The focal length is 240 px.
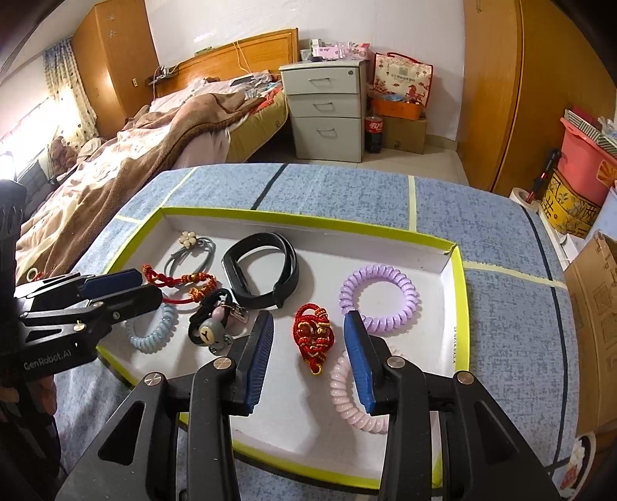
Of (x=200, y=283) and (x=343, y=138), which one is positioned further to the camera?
(x=343, y=138)

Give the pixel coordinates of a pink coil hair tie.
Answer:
(349, 401)

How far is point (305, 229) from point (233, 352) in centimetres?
11.2

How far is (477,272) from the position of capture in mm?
156

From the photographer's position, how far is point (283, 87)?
3.215 feet

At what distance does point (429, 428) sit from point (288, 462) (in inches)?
2.96

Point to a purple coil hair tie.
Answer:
(379, 297)

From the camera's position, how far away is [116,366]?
108mm

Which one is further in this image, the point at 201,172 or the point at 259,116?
the point at 259,116

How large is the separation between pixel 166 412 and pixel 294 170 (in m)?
0.273

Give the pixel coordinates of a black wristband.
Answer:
(262, 270)

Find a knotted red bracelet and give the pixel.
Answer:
[313,339]

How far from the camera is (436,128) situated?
49.57 inches

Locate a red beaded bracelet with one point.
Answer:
(181, 283)

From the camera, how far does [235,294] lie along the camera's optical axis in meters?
0.151

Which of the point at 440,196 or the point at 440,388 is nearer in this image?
the point at 440,388

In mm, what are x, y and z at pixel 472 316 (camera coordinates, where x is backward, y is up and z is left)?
(-136, -41, -118)

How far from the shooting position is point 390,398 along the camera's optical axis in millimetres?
64

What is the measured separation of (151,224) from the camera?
208mm

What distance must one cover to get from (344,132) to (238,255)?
117.3 cm

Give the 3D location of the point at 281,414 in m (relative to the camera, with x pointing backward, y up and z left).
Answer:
(-0.115, -0.090, 0.015)

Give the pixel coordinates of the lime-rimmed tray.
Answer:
(461, 305)

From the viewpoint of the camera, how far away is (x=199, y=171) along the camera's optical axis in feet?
1.039
